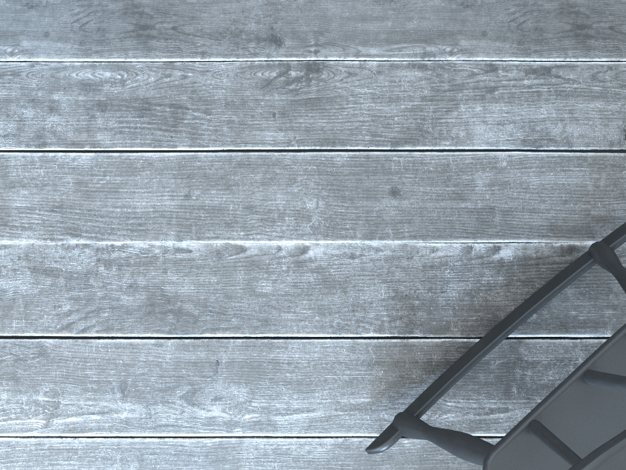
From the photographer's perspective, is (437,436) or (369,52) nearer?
(437,436)

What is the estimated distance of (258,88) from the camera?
1.22 metres

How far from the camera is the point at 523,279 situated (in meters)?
1.25

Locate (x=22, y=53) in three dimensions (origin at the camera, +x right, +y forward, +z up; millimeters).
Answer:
(-557, 1203, 345)

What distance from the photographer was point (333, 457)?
1244mm

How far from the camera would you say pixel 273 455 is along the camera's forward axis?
124 centimetres

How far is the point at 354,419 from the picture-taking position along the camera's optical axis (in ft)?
4.07

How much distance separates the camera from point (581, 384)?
0.88 metres

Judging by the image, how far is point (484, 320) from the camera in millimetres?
1247

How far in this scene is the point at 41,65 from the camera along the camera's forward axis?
1.21 m

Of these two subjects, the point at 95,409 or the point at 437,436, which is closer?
the point at 437,436

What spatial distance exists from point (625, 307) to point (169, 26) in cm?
100

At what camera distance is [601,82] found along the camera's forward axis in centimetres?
124

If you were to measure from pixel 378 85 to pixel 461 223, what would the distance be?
301 mm

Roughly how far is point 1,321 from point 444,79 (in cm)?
94

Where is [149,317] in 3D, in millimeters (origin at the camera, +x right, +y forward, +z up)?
(-300, 1226, -150)

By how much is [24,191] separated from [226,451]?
60 cm

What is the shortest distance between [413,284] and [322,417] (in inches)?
11.4

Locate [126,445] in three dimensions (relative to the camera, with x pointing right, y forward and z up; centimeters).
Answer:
(-34, 123, -37)

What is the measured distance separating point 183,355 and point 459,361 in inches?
19.7
